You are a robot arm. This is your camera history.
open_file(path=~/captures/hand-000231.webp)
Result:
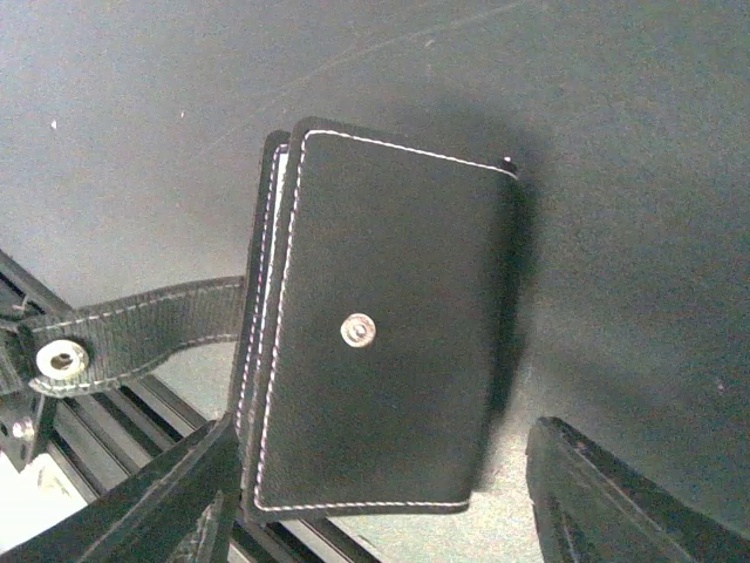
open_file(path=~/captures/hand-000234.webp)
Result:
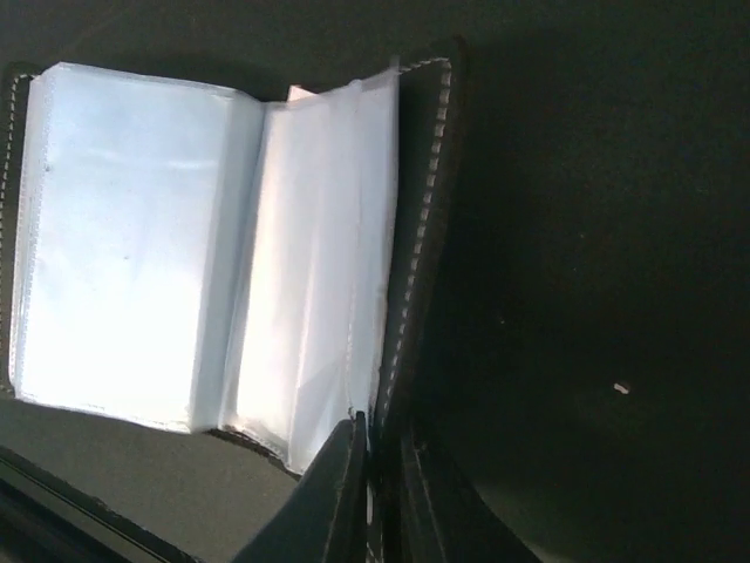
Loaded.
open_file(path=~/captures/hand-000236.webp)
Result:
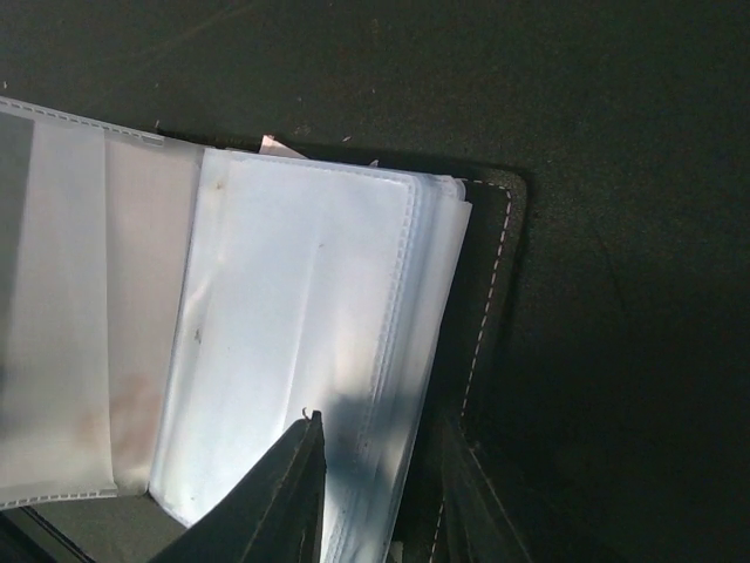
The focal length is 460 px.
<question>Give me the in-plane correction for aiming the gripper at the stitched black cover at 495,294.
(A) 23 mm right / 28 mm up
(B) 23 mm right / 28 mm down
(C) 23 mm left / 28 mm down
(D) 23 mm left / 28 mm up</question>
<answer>(A) 23 mm right / 28 mm up</answer>
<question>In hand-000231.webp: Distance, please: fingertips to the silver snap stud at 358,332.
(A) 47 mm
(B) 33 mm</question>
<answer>(B) 33 mm</answer>
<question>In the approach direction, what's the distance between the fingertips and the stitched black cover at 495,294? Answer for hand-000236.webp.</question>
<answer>14 mm</answer>
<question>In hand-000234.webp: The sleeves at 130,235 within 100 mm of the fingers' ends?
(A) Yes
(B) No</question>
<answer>(A) Yes</answer>
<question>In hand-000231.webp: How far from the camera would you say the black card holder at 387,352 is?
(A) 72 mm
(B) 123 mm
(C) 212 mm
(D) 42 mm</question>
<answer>(B) 123 mm</answer>
